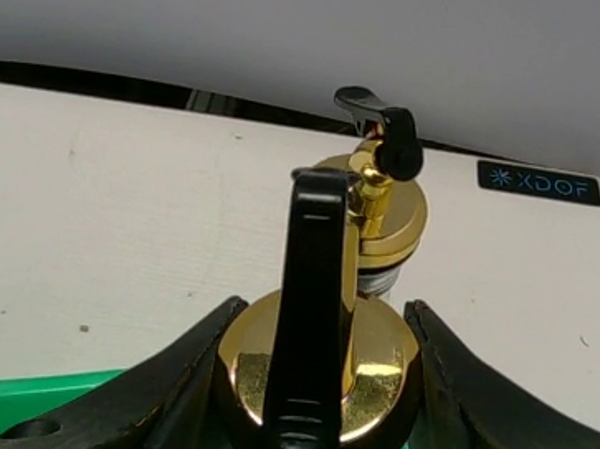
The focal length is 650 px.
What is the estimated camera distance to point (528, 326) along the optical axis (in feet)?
1.534

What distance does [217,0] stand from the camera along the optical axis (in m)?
0.528

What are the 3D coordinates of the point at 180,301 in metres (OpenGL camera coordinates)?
(-0.083, -0.054, -0.462)

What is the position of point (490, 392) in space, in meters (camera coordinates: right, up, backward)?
(0.027, -0.024, -0.088)

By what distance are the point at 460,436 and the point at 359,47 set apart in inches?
19.36

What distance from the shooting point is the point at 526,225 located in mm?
529

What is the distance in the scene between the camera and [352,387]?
107 millimetres

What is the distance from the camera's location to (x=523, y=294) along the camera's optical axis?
1.589ft

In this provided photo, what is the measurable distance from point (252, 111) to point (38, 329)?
0.274 m

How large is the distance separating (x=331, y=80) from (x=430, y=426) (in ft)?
1.663

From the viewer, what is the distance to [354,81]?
0.563 metres

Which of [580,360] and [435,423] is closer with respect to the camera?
[435,423]

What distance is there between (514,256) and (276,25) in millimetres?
269

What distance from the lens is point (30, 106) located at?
1.865 ft

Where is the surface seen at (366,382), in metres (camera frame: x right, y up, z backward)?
(0.011, -0.027, -0.108)

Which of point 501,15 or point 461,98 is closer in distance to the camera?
point 501,15

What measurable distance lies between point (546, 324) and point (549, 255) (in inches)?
2.65

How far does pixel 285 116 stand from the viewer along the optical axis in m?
0.608

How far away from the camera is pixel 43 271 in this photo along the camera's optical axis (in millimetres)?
470

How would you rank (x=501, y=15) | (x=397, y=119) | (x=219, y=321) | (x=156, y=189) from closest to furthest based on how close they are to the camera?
(x=219, y=321) → (x=397, y=119) → (x=501, y=15) → (x=156, y=189)

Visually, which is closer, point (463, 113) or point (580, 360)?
point (580, 360)

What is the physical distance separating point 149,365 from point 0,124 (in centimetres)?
51.3

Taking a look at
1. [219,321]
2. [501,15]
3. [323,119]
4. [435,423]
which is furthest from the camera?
[323,119]
